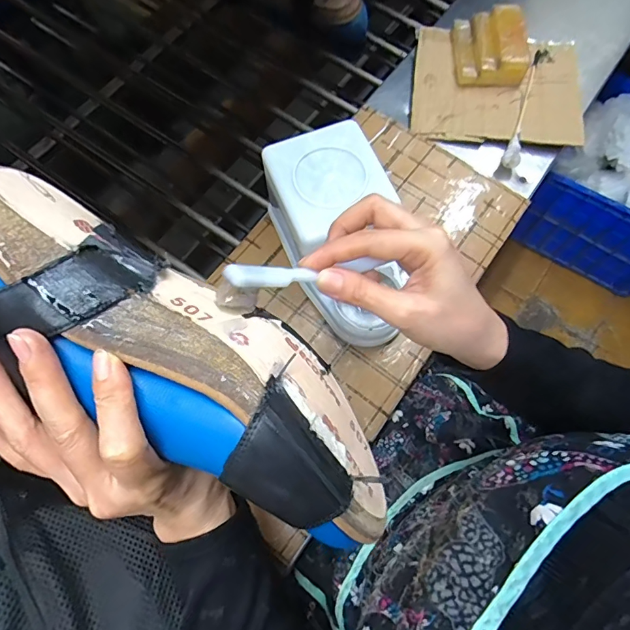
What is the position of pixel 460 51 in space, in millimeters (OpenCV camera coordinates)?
(189, -341, 570)

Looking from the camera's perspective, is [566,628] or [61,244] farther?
[61,244]

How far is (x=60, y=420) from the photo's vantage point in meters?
0.196

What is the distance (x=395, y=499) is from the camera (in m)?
0.376

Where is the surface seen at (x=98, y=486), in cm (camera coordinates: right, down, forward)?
(-10.1, 8.0, 21.0)

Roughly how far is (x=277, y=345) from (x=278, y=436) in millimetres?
57

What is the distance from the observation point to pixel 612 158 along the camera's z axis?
1.126m

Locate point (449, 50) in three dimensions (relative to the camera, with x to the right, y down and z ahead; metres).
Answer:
(0.177, -0.347, 0.578)

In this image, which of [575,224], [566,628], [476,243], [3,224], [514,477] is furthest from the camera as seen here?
[575,224]

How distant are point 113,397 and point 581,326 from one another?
147.7cm

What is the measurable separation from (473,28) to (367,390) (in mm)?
498

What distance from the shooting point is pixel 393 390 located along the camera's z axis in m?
0.430

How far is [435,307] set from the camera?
0.252 meters

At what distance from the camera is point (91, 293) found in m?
0.198

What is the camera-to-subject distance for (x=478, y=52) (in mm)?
556

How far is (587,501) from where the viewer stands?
20.1 centimetres

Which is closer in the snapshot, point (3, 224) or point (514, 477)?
point (3, 224)

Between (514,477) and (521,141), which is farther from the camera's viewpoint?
(521,141)

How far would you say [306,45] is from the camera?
26.60 inches

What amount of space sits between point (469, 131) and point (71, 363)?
515mm

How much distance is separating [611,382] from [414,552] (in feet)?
0.629

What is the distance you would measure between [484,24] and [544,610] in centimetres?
64.8

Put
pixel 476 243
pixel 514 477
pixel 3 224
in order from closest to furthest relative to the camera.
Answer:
pixel 3 224, pixel 514 477, pixel 476 243
